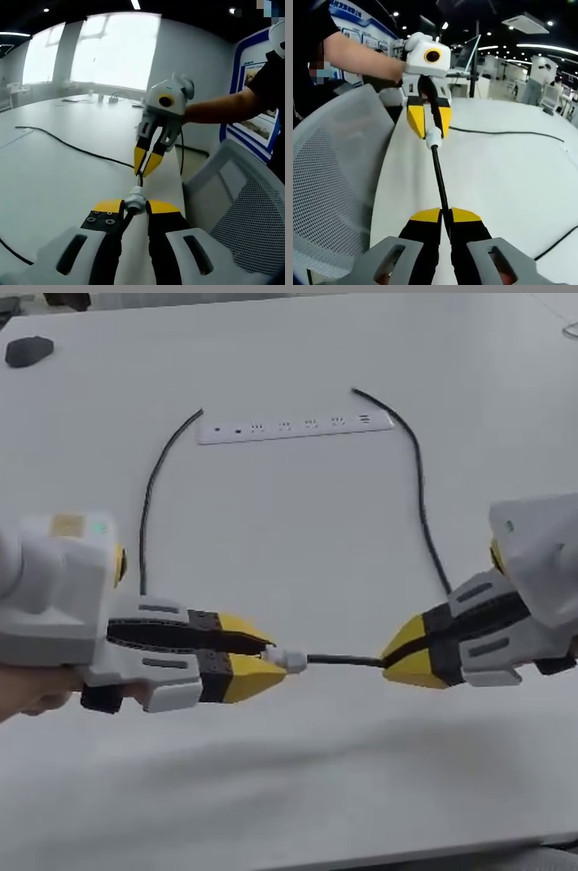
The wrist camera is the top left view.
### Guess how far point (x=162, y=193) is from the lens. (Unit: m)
0.266 meters

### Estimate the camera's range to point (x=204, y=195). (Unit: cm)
24.6 centimeters

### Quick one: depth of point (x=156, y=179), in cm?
30.8 centimeters

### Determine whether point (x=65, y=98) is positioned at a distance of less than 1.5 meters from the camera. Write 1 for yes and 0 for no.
1

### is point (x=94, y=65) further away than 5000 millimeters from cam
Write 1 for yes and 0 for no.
0

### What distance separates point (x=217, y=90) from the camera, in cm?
198.2 centimeters

